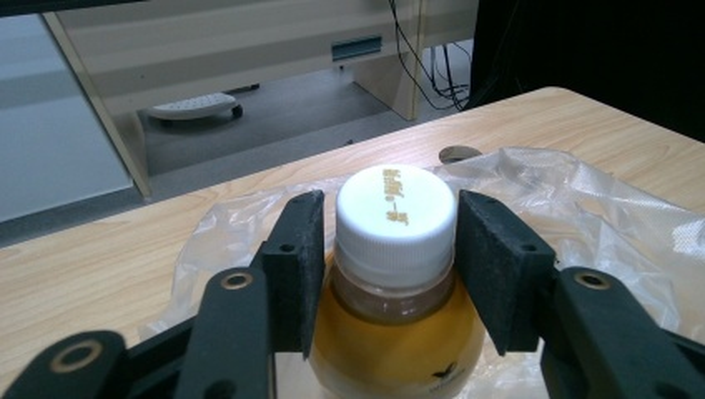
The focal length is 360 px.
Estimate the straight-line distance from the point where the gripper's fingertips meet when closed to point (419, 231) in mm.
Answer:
43

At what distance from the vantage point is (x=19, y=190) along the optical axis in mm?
1124

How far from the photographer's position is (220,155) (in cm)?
154.4

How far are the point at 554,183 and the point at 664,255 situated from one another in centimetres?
7.1

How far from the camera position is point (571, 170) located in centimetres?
23.4

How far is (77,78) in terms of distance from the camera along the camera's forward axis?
104.2 centimetres

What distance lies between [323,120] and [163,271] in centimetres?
152.3

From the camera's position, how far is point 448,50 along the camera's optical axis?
1.69 meters

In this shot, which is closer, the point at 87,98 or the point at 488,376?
the point at 488,376

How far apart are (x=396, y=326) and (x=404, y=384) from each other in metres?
0.01

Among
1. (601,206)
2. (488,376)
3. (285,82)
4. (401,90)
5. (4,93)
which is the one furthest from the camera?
(285,82)

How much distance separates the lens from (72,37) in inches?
39.30

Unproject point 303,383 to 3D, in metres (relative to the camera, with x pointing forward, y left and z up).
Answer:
(0.142, 0.020, -0.072)

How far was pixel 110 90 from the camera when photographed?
3.634 ft

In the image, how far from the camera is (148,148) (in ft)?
5.25

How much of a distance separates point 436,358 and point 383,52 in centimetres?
152.1

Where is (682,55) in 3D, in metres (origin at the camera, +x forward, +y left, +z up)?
(1.020, -0.935, 0.410)

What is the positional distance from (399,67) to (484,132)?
1290 mm

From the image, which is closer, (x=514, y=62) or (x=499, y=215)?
(x=499, y=215)

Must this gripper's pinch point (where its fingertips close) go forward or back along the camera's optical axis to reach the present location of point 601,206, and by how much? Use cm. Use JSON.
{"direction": "forward", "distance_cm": 11.4}

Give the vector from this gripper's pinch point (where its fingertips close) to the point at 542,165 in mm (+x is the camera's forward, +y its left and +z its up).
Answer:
(122, -115, 30)

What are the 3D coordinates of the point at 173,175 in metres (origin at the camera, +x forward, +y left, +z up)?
(1.443, 0.719, 0.098)

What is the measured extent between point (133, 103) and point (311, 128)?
74.2 cm

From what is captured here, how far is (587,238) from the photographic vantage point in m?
0.24

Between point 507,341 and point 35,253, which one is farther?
point 35,253

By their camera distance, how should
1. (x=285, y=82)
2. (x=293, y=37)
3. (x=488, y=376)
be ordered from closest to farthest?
(x=488, y=376) < (x=293, y=37) < (x=285, y=82)

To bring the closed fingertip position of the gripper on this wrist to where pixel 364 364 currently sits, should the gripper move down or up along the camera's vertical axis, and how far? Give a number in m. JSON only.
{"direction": "down", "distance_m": 0.030}
